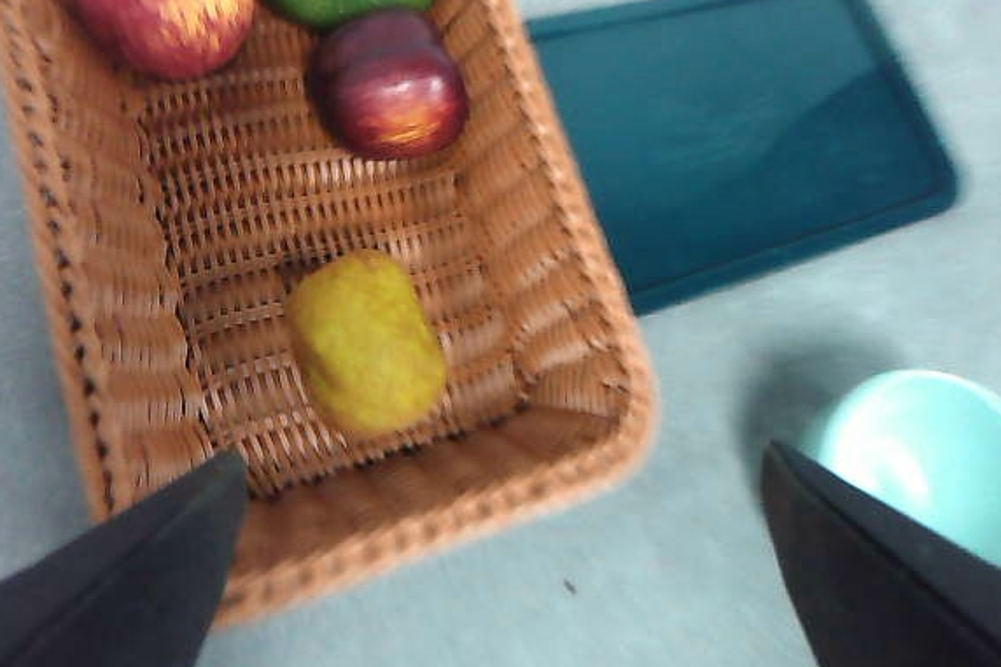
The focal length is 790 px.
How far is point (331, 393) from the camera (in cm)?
28.7
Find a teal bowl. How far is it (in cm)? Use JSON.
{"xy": [926, 442], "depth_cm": 38.6}
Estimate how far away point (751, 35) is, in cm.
45.4
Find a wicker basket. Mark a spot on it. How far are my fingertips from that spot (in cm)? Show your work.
Where the fingertips would meet: pixel (513, 468), depth ≈ 12.3 cm
Wicker basket: pixel (184, 202), depth ≈ 33.1 cm
Ahead = object depth - fingertip depth = 33.1 - 12.3 = 20.8 cm
Right of the fingertips ≈ -13.5 cm
Down from the fingertips ≈ -6.1 cm
Straight-line distance = √(ahead² + right² + down²) = √(20.8² + (-13.5)² + (-6.1)²) = 25.5 cm
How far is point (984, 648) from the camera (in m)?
0.073
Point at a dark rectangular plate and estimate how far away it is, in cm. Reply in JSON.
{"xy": [751, 135], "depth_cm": 43.0}
